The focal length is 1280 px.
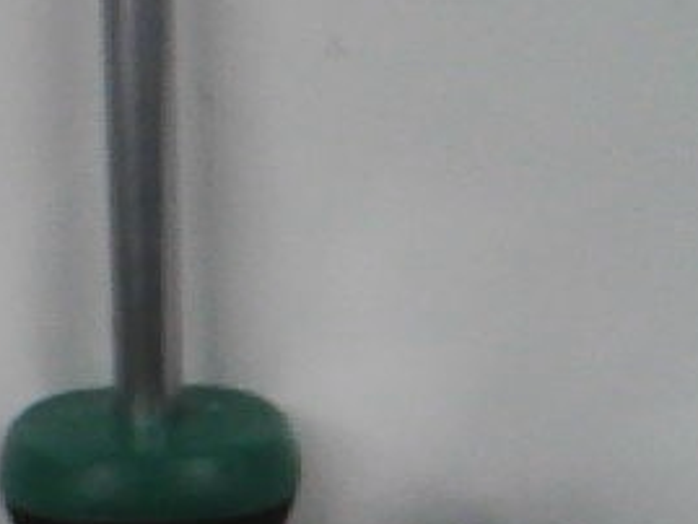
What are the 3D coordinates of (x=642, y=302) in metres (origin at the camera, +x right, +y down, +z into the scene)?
(0.027, 0.004, 0.126)

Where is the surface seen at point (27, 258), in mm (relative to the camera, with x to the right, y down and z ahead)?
(-30, -1, 118)

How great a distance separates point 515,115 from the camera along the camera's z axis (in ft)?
0.398

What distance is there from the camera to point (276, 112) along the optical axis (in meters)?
0.119

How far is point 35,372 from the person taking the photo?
119 millimetres

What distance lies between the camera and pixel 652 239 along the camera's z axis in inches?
4.91

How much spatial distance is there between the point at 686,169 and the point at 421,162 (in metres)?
0.024

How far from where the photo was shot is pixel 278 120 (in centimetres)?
11.9

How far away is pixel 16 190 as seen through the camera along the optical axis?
117 millimetres

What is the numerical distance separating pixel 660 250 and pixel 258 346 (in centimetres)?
3.8

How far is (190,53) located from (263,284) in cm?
2.2

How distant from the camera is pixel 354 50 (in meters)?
0.119

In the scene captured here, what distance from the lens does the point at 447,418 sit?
0.411ft

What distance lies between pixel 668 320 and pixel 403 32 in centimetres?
3.7

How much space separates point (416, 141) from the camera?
0.396ft

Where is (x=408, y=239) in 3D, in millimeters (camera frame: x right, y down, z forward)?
(6, -2, 122)

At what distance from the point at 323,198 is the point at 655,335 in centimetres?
3.4
